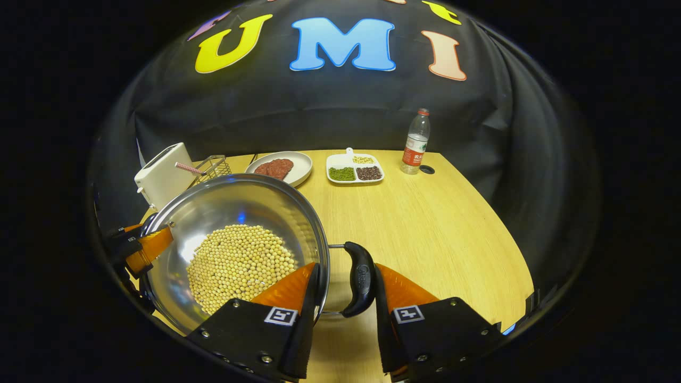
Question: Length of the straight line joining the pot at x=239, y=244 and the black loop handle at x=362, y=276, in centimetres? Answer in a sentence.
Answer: As the crow flies, the pot at x=239, y=244 to the black loop handle at x=362, y=276 is 18.0 centimetres.

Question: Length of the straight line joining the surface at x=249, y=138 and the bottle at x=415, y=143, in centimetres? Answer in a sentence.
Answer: As the crow flies, the surface at x=249, y=138 to the bottle at x=415, y=143 is 58.8 centimetres.

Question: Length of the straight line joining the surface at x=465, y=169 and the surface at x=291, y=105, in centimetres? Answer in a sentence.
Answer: As the crow flies, the surface at x=465, y=169 to the surface at x=291, y=105 is 76.4 centimetres.

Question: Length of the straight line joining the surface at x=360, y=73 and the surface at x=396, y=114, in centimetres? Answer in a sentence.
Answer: As the crow flies, the surface at x=360, y=73 to the surface at x=396, y=114 is 20.9 centimetres.

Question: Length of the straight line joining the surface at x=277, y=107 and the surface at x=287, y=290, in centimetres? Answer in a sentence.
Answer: As the crow flies, the surface at x=277, y=107 to the surface at x=287, y=290 is 60.3 centimetres.

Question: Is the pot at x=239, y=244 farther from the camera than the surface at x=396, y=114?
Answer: nope

